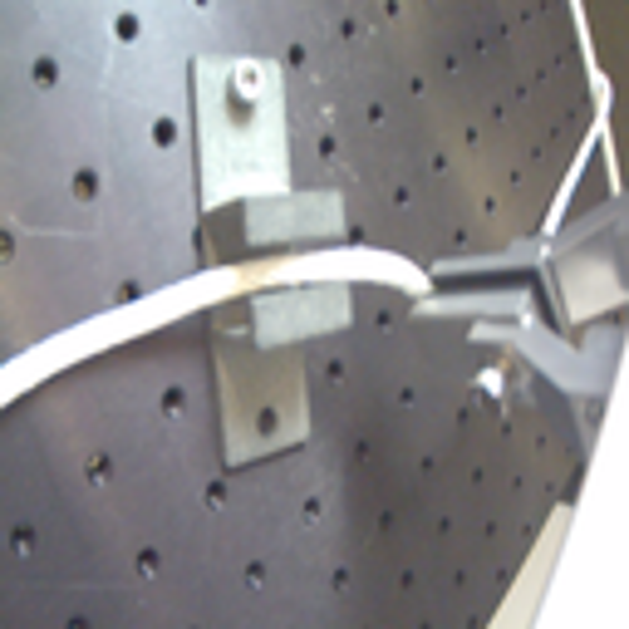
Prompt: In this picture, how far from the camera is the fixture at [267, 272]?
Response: 12.9 cm

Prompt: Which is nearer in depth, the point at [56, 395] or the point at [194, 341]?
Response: The point at [56, 395]

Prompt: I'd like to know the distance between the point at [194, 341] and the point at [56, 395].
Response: 3.9 cm

